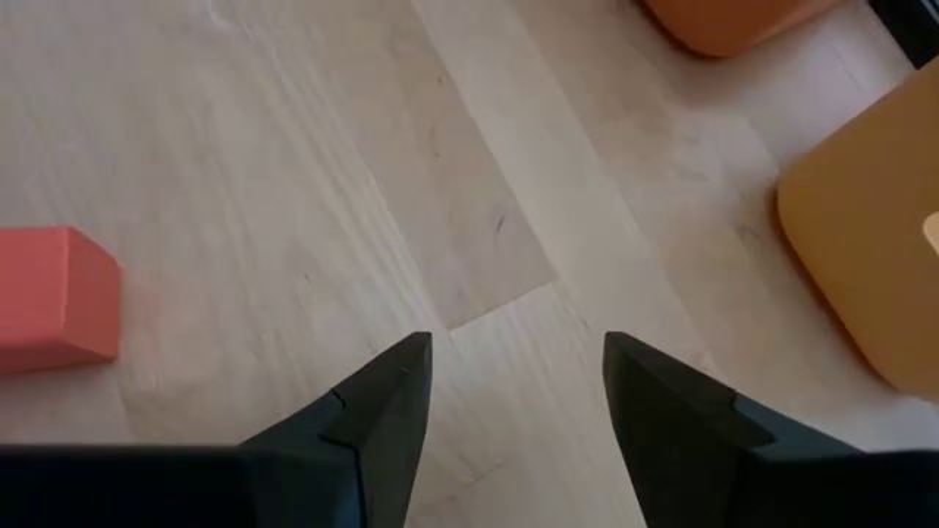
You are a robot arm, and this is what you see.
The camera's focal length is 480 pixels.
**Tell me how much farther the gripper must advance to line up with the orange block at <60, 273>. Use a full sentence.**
The orange block at <60, 273> lies ahead of the gripper tips, along the gripper axis, by 0.6 cm.

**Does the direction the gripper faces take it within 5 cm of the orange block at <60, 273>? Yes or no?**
no

